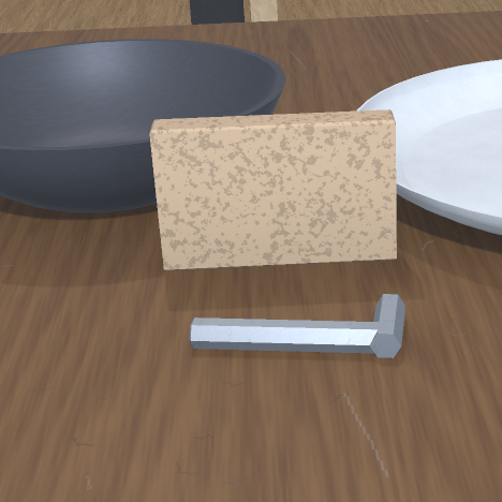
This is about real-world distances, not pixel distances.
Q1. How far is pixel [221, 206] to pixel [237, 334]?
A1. 5.7 centimetres

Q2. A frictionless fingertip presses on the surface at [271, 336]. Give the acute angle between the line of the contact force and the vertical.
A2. 60°

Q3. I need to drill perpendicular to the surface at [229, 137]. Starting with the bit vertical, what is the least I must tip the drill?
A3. 90°

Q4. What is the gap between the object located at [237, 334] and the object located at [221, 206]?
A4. 3.8 centimetres

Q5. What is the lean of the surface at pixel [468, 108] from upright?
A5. 66°

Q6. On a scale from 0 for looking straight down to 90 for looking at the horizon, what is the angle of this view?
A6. 65°

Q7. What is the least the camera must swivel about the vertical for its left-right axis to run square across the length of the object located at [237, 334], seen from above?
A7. 78°

